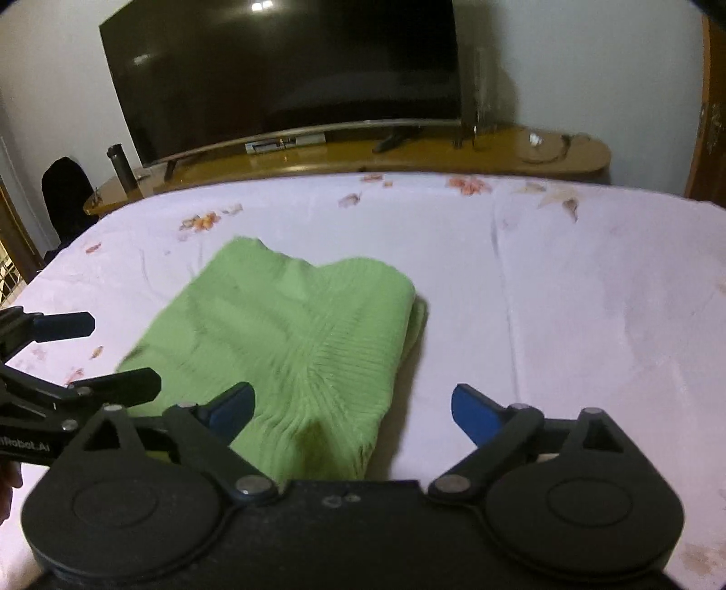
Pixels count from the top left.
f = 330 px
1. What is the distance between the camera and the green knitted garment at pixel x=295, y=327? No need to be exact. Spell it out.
eleven inches
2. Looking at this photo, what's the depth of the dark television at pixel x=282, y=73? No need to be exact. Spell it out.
thirty inches
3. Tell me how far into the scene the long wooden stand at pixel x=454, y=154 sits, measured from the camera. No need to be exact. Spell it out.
twenty-nine inches
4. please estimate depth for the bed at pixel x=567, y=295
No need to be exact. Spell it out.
ten inches
